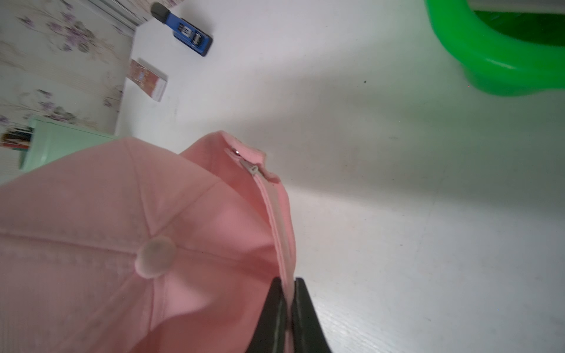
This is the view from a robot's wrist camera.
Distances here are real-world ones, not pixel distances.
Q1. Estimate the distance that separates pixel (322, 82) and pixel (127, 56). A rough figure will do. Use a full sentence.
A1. The vector from pixel (322, 82) to pixel (127, 56) has a length of 70 cm.

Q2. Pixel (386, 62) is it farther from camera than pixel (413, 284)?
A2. Yes

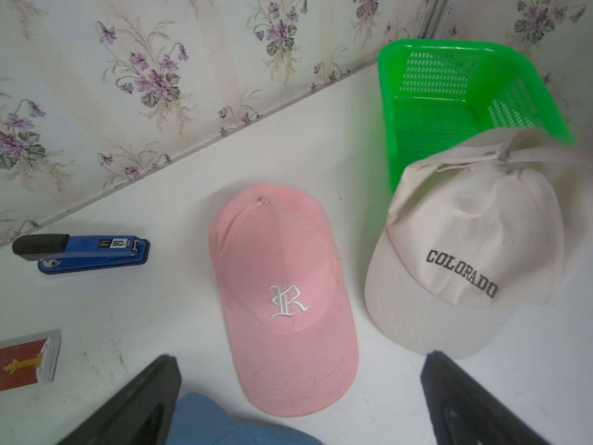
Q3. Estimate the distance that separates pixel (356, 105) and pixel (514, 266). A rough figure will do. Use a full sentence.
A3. The vector from pixel (356, 105) to pixel (514, 266) has a length of 40 cm.

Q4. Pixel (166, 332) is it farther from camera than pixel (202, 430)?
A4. Yes

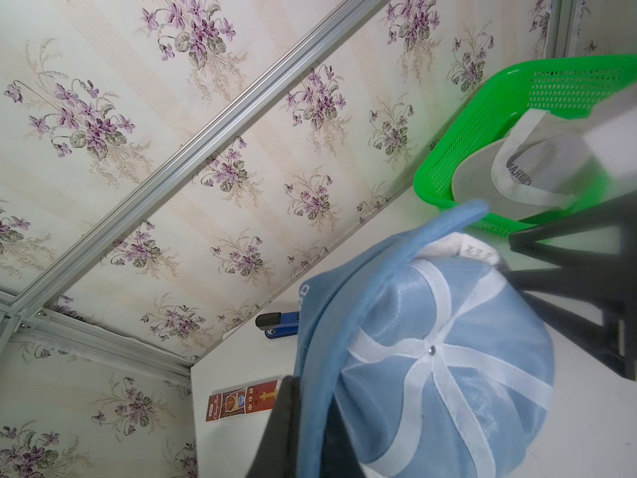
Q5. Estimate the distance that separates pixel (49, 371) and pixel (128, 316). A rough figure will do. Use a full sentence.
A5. The vector from pixel (49, 371) to pixel (128, 316) has a length of 15 cm.

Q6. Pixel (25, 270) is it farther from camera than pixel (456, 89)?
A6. No

